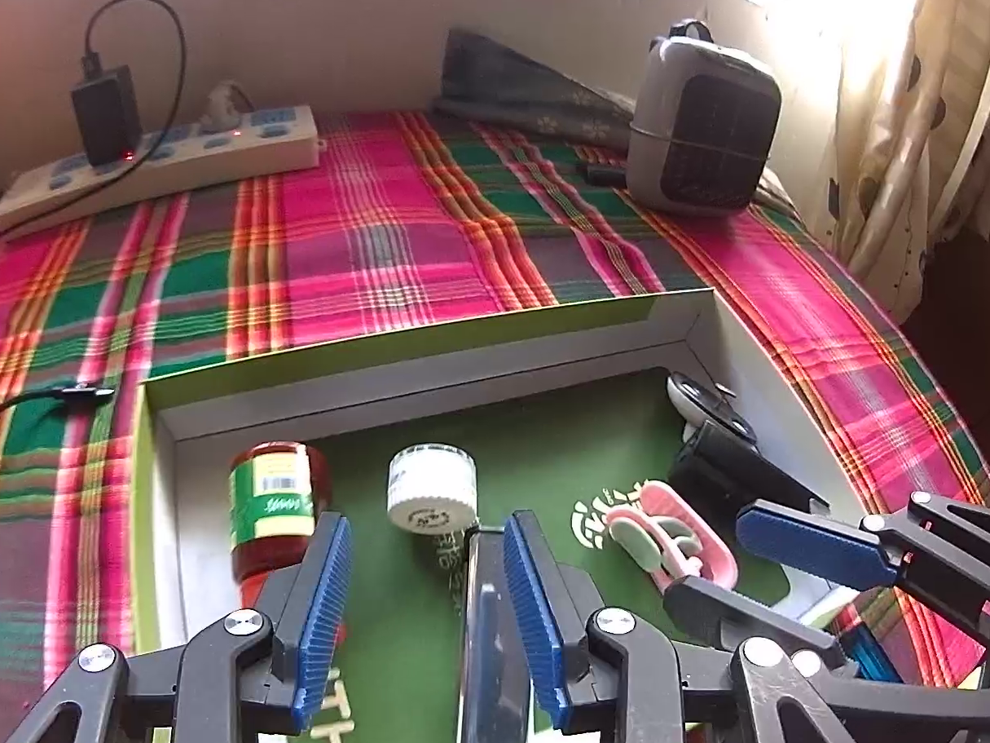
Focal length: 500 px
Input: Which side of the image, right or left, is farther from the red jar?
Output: right
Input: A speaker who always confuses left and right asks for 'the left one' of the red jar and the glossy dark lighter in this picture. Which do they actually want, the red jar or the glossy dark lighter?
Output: the glossy dark lighter
